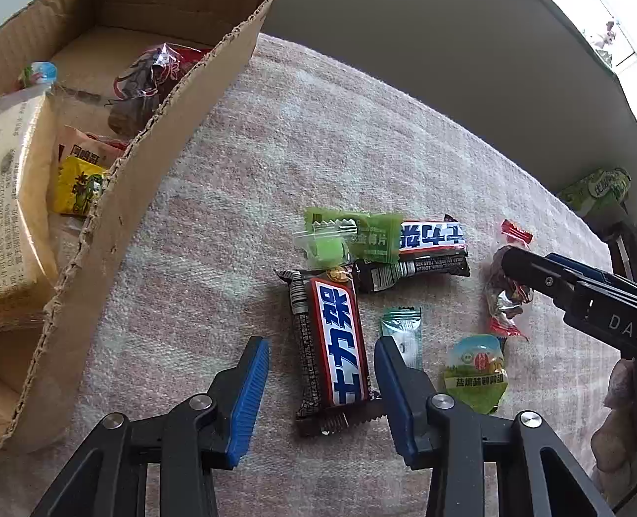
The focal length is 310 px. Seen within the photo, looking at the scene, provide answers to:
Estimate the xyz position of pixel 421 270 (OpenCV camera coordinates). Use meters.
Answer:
(0.054, 0.006, 0.152)

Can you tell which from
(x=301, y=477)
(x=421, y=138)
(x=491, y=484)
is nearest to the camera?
(x=301, y=477)

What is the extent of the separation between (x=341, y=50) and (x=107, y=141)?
570 millimetres

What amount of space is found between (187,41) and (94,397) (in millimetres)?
228

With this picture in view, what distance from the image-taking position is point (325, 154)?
0.176 m

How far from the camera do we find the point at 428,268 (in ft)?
0.504

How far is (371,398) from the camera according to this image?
124mm

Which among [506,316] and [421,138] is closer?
[506,316]

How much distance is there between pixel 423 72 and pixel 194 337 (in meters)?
0.662

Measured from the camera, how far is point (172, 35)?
162 mm

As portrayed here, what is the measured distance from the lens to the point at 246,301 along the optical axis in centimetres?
13.3

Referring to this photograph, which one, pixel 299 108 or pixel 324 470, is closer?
pixel 324 470

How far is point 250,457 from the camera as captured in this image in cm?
10.9

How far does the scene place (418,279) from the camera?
17.1cm

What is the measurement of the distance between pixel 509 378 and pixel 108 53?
0.372 metres

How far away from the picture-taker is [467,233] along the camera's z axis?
0.200 meters

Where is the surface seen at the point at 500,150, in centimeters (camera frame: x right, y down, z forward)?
(49.3, -29.7, 68.5)
